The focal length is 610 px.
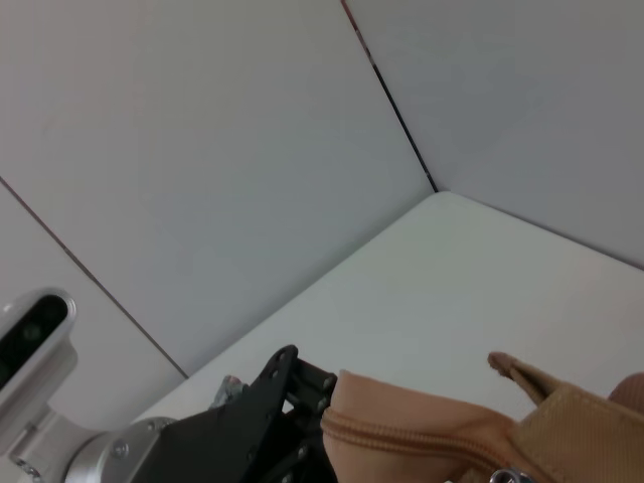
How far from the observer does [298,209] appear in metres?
0.74

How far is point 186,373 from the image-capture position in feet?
2.49

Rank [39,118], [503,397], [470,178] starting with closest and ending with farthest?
[503,397], [39,118], [470,178]

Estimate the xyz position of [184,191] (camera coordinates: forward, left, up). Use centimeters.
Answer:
(68.0, 16.1, 5.7)

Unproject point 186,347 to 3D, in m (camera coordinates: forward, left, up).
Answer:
(0.745, 0.173, -0.128)

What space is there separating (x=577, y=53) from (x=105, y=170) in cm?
46.2

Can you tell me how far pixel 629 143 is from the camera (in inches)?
17.04

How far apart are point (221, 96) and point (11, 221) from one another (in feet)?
0.82

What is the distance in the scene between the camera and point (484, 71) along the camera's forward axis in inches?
20.60

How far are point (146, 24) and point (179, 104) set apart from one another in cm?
8.3

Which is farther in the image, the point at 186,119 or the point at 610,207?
the point at 186,119

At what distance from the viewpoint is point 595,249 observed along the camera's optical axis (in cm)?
57.0

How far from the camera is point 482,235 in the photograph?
67.0cm

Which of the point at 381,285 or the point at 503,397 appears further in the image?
the point at 381,285

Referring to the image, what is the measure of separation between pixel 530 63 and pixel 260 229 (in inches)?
14.79

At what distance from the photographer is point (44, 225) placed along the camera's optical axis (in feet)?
2.09

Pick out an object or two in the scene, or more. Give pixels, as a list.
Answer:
- zipper [403, 438]

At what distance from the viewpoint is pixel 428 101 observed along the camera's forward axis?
65.2 cm
